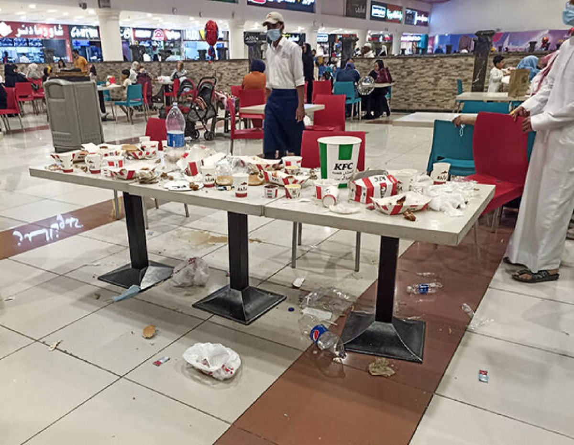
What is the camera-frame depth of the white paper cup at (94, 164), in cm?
257.6
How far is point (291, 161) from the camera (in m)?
2.443
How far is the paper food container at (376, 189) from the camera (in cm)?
197.0
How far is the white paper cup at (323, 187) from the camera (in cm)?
206.1
